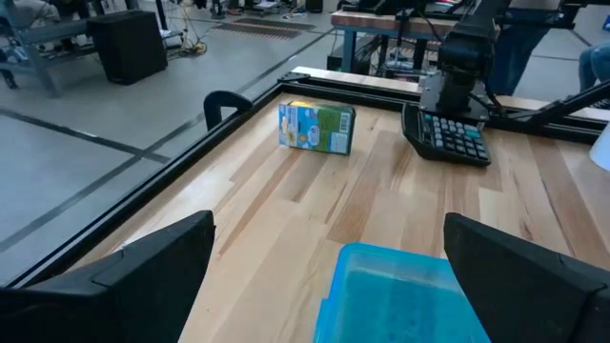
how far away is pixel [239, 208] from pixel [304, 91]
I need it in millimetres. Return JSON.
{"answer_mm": 388}
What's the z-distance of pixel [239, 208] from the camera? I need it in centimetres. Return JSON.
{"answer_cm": 40.6}
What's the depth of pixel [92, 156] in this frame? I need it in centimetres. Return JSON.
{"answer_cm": 213.5}
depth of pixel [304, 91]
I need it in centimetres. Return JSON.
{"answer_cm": 70.6}
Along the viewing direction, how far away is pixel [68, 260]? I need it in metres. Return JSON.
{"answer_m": 0.329}
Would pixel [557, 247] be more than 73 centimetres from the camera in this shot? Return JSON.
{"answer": false}
